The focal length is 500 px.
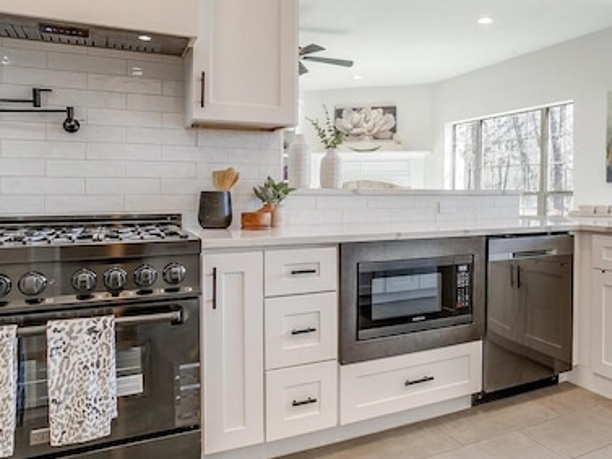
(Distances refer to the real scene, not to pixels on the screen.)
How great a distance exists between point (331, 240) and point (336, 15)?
10.6 ft

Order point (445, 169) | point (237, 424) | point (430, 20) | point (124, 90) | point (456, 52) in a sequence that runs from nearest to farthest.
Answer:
1. point (237, 424)
2. point (124, 90)
3. point (430, 20)
4. point (456, 52)
5. point (445, 169)

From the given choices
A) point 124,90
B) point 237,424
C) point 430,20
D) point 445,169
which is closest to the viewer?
point 237,424

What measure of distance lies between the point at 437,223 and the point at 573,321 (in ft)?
3.03

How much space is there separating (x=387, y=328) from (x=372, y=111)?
5.67 meters

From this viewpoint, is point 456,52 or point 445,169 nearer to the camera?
point 456,52

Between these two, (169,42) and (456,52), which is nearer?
(169,42)

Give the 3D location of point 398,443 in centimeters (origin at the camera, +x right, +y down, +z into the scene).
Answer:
(41, 93, 220)

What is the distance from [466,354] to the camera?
7.70ft

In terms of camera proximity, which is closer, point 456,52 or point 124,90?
point 124,90

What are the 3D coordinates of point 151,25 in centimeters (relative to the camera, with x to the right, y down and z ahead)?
(-57, -78, 197)

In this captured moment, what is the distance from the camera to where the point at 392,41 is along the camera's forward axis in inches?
208

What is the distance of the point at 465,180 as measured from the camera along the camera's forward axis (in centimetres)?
704

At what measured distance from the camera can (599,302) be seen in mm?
2457

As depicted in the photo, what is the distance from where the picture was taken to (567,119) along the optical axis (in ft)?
16.7

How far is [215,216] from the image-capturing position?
2.36 m

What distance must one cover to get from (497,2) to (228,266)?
353 cm

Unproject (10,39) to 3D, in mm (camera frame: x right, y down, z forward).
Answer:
(-1188, -788, 2238)

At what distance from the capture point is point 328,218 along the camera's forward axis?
272 centimetres

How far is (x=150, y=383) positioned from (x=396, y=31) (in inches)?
168

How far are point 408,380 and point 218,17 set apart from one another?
1798 millimetres

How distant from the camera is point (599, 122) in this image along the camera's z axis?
453cm

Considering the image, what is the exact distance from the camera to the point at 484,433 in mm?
2209
